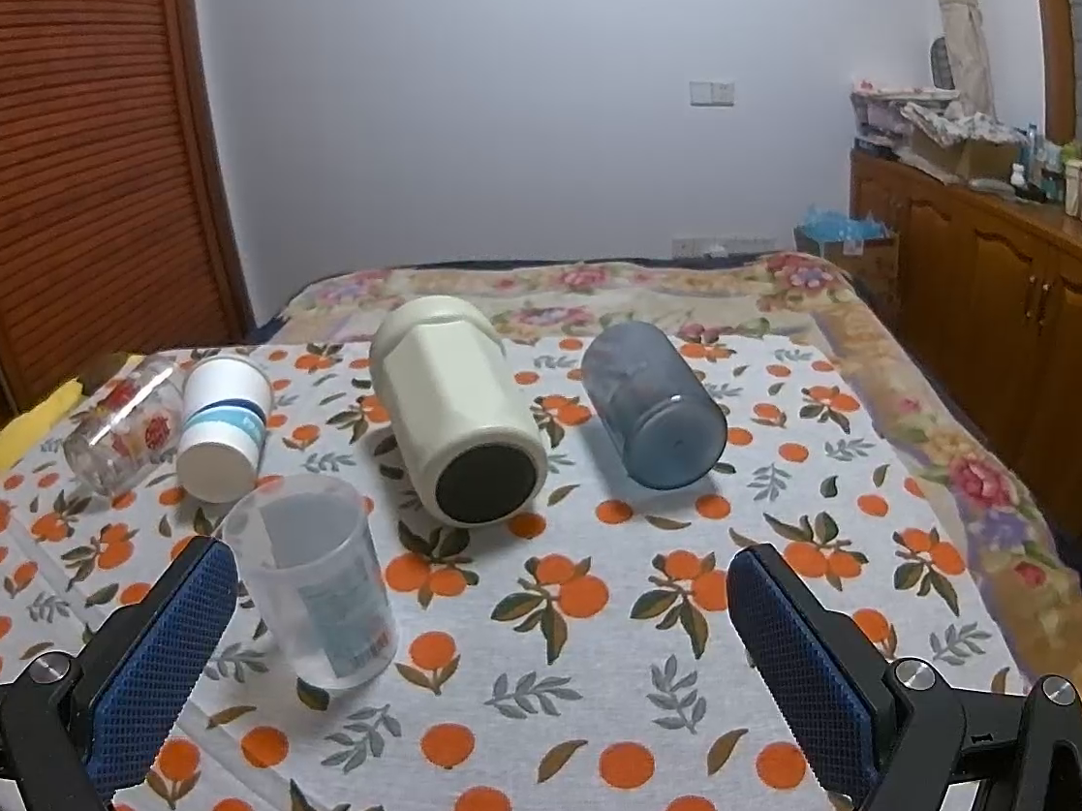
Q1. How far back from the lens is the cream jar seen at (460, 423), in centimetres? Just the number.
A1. 29

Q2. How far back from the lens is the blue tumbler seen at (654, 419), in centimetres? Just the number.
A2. 31

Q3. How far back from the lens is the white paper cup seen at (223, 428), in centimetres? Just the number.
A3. 34

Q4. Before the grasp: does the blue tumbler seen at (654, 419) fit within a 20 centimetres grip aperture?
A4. yep

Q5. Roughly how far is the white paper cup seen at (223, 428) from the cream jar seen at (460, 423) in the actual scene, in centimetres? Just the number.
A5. 16

